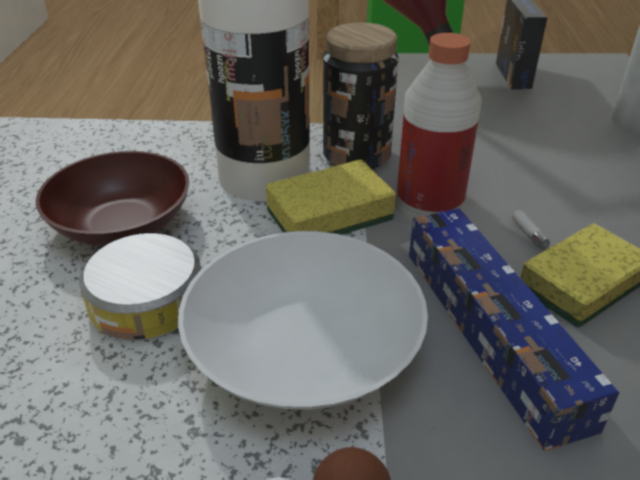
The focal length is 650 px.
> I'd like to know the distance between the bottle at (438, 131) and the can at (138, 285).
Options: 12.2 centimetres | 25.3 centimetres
25.3 centimetres
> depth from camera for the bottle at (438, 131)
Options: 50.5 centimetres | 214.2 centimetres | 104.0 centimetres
50.5 centimetres
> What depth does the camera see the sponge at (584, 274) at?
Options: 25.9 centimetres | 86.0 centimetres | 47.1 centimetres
47.1 centimetres
